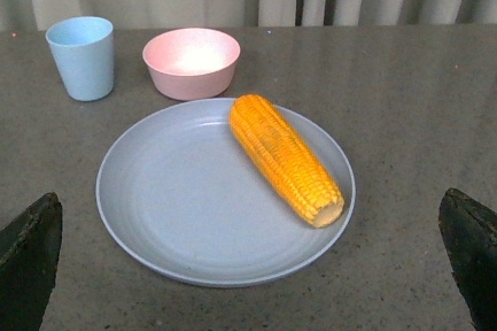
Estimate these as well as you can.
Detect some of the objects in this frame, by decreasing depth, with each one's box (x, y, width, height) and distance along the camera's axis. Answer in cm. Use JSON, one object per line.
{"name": "pink bowl", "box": [142, 28, 99, 73], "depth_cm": 61.1}
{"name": "light blue cup", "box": [46, 16, 68, 85], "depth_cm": 50.4}
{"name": "gray plate", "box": [96, 98, 260, 189], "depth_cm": 42.0}
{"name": "yellow corn cob", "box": [230, 94, 114, 134], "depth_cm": 41.7}

